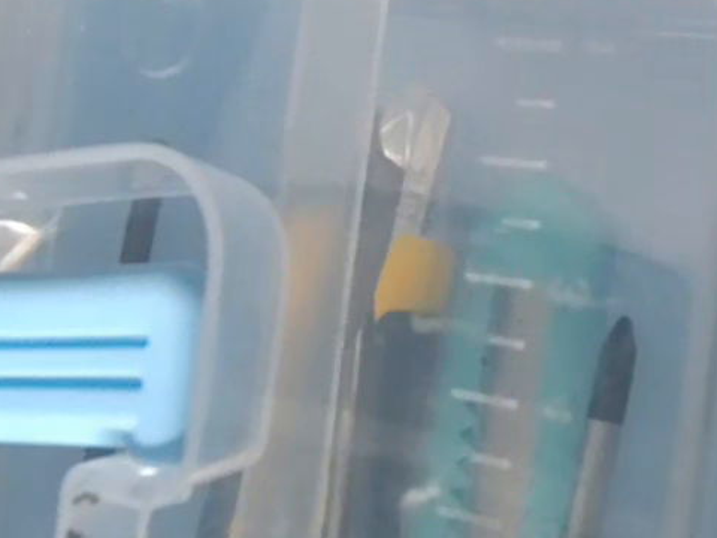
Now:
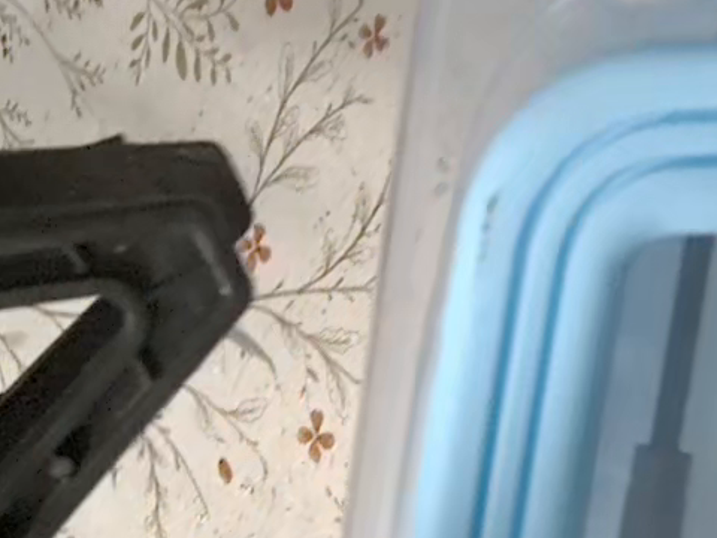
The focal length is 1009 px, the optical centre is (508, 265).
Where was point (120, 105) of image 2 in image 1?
out of view
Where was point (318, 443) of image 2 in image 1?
out of view
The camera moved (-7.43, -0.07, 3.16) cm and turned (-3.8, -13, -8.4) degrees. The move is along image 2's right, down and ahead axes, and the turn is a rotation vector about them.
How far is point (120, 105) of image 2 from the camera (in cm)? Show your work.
In image 1: out of view, so can't triangulate
Depth by eye ≈ 37.2 cm
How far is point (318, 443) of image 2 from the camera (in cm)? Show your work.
In image 1: out of view, so can't triangulate
Depth by eye ≈ 30.8 cm
